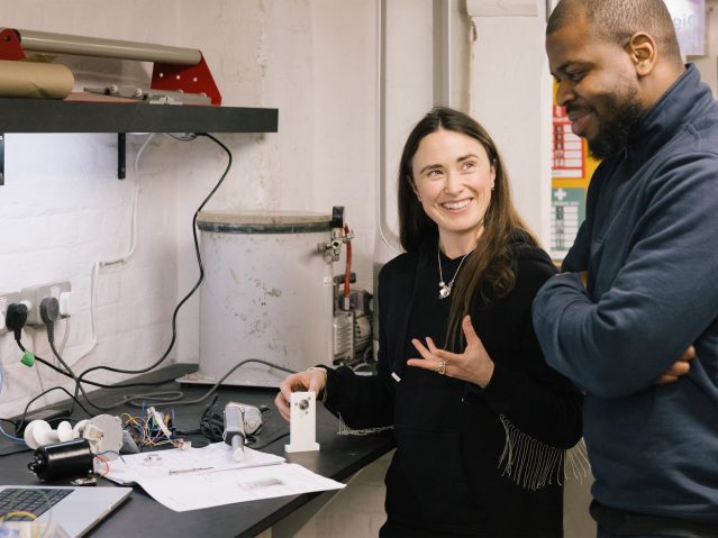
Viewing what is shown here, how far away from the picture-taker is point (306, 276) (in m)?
2.94

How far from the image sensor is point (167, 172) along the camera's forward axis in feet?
10.8

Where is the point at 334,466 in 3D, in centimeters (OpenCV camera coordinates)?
(-5, 41, 226)

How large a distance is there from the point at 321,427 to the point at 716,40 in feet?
14.6

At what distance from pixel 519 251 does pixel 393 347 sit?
35 centimetres

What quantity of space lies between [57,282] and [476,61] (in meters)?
1.33

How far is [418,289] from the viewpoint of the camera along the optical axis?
7.70 feet

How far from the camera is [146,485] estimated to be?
2.09m

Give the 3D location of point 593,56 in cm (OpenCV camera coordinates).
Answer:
(37, -33, 169)

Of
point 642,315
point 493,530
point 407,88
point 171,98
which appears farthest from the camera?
point 407,88

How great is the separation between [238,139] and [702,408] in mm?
2002

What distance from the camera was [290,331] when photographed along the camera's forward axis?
293 centimetres

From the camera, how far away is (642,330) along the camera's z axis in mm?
1527

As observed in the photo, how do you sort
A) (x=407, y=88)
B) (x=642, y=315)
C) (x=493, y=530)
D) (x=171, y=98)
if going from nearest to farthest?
1. (x=642, y=315)
2. (x=493, y=530)
3. (x=171, y=98)
4. (x=407, y=88)

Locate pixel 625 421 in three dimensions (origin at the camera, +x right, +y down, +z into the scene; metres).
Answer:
(0.41, 0.23, 1.65)

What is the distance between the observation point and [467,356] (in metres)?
2.07

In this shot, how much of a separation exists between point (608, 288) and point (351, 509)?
1.80 metres

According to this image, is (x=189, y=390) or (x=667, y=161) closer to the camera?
(x=667, y=161)

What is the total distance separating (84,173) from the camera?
9.51 feet

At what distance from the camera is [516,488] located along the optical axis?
7.14ft

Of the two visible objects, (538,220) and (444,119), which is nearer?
(444,119)

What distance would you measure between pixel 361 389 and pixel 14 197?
38.0 inches

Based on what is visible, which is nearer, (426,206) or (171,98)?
(426,206)
